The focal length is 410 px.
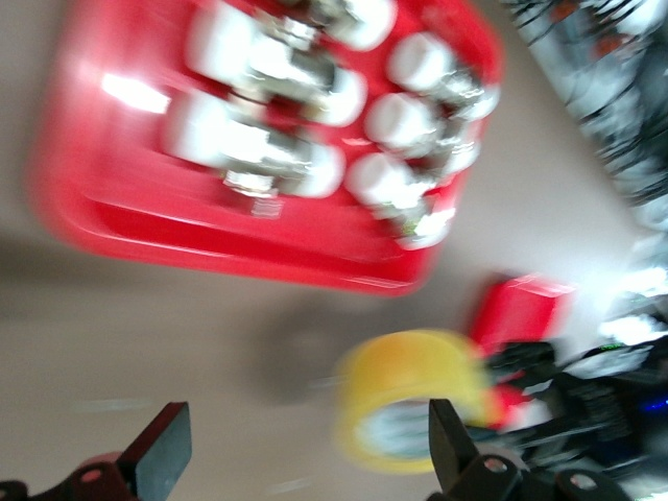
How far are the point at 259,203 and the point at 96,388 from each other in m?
0.174

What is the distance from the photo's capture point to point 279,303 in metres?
0.356

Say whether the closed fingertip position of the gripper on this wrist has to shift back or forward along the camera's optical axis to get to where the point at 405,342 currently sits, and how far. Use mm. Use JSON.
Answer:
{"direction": "forward", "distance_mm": 139}

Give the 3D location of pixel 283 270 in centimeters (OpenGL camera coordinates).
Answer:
(-4.1, -1.2, -30.9)

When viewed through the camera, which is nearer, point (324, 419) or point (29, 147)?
point (29, 147)

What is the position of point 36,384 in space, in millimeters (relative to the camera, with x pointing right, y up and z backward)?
(-192, -83, -255)

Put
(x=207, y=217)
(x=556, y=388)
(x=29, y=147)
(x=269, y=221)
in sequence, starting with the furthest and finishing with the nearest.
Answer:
1. (x=556, y=388)
2. (x=269, y=221)
3. (x=207, y=217)
4. (x=29, y=147)

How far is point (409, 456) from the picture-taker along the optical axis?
1.008 ft

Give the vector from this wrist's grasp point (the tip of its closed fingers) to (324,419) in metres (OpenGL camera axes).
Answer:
(-0.004, -0.120, -0.284)

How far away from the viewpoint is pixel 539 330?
0.638 meters

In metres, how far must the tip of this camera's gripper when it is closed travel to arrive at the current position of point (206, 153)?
0.161

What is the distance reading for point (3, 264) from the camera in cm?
22.6

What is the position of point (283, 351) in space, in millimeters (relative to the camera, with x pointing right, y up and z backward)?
(-50, -90, -378)

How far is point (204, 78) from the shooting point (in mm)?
252

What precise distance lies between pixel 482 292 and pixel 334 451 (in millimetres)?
292

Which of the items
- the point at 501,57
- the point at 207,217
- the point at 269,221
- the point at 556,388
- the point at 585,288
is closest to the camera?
the point at 207,217

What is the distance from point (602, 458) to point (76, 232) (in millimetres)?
403

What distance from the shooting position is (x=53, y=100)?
0.217 m

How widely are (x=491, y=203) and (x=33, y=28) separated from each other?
18.33 inches

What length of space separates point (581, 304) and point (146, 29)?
878mm

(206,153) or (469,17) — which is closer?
(206,153)

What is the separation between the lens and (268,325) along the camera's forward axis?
1.170 feet

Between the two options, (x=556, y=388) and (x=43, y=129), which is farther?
(x=556, y=388)

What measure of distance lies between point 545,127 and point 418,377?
416 mm

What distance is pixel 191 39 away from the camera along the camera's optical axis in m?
0.241

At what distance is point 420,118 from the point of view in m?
0.320

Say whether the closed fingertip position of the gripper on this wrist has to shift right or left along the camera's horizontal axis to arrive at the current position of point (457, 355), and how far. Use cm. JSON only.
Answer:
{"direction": "right", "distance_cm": 10.2}
